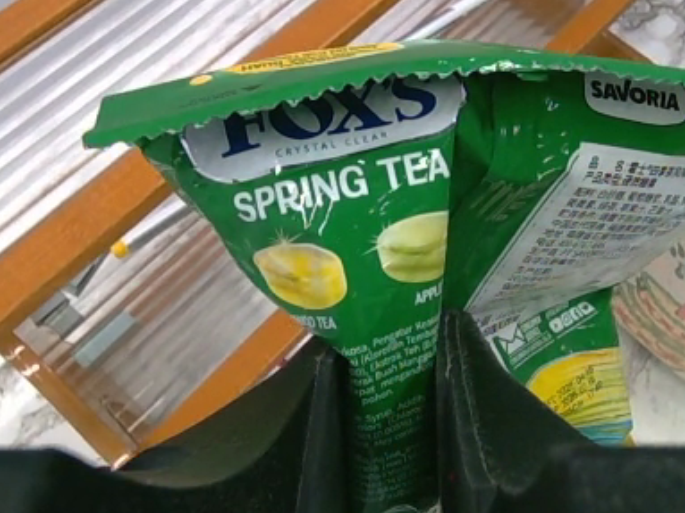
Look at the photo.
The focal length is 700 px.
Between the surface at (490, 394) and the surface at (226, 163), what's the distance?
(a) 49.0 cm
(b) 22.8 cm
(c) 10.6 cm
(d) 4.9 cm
d
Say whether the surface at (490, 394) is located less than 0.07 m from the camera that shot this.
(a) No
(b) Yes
a
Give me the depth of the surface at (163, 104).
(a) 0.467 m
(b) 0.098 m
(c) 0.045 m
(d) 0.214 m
b
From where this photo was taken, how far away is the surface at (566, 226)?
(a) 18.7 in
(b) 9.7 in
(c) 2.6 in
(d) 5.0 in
d
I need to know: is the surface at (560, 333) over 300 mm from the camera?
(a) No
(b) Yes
a
